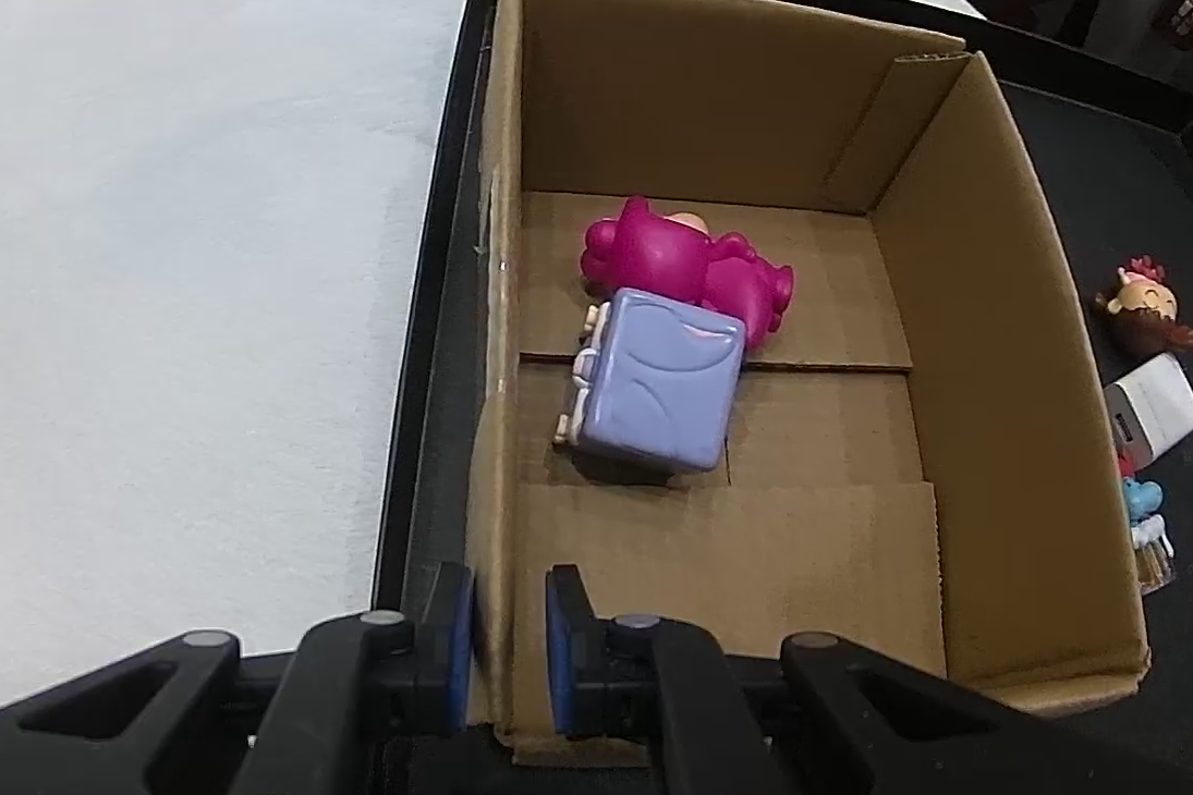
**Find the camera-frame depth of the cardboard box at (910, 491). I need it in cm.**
approximately 24.2cm

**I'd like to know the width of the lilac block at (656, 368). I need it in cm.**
approximately 4.4cm

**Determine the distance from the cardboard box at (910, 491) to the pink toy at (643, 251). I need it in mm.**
approximately 118mm

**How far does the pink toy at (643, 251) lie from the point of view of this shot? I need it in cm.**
approximately 24.1cm

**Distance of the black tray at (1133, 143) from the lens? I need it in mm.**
approximately 333mm

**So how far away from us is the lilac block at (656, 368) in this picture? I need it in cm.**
approximately 21.6cm

